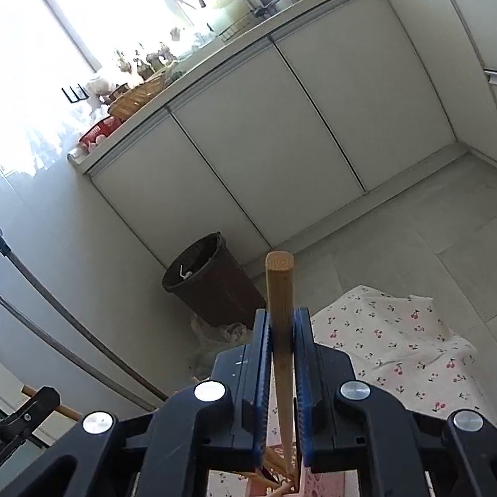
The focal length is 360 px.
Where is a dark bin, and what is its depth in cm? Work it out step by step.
Position in the image: (218, 291)
Opposite edges: (189, 307), (244, 271)
Size in pixels = √((244 − 189)² + (307 − 271)²) = 66 px
Physical size ≈ 21.6 cm
Distance = focal length × physical size ÷ size in pixels = 360 × 21.6 ÷ 66 = 117.8 cm
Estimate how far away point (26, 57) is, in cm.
108.6
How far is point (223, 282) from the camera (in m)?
1.110
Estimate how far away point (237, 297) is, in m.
1.149
